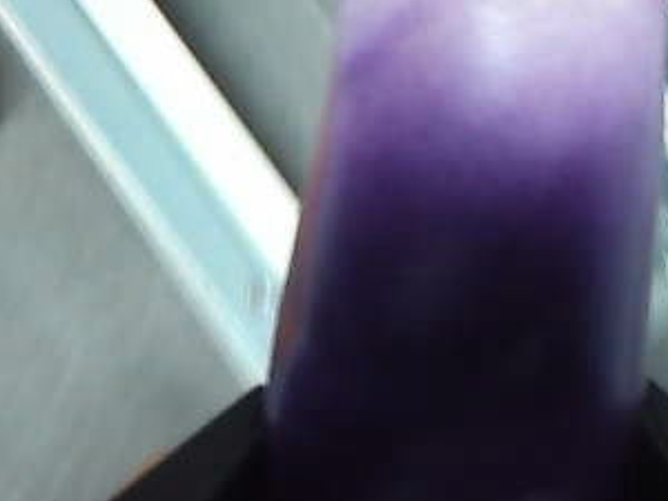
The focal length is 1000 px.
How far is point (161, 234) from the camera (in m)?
0.29
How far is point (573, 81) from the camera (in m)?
0.10
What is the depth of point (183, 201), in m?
0.30
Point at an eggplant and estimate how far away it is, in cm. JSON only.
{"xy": [484, 312], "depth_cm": 10.1}
